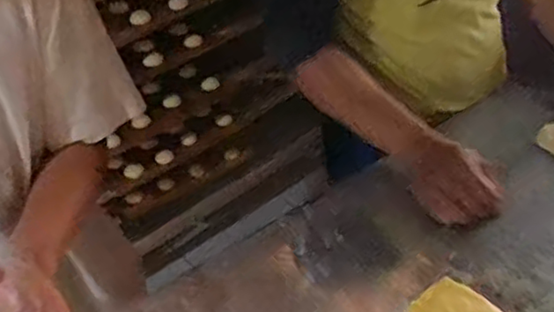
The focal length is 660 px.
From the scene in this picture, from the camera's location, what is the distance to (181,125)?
76.09 inches

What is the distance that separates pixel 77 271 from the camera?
2.910ft

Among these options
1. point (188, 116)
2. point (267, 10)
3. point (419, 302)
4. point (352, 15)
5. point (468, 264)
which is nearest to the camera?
point (419, 302)

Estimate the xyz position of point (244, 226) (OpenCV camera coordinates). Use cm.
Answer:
(-6.3, 13.9, 129.2)

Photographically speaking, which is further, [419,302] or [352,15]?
[352,15]

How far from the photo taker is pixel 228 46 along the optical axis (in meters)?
1.81

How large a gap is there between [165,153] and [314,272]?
1.22 meters

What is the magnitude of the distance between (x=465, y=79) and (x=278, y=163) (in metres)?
0.96

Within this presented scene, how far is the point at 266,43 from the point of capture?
5.881 feet

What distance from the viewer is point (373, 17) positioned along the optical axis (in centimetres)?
94.9

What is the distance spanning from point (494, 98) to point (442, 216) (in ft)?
0.92

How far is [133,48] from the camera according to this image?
1.73m

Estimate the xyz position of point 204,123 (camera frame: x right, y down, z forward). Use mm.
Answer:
(-208, -92, 1934)

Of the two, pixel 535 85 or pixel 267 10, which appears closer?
pixel 535 85

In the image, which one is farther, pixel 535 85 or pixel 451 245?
pixel 535 85

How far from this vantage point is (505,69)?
1021mm

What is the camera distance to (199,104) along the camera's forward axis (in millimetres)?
1913

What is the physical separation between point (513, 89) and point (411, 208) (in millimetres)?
314

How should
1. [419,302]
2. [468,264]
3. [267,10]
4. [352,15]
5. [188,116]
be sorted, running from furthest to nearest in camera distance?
[188,116], [267,10], [352,15], [468,264], [419,302]

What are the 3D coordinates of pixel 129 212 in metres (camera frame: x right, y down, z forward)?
(-0.403, 0.156, 1.819)

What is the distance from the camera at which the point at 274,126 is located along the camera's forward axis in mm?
1901

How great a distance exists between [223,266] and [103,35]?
1.051 feet

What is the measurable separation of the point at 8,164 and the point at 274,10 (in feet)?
3.52
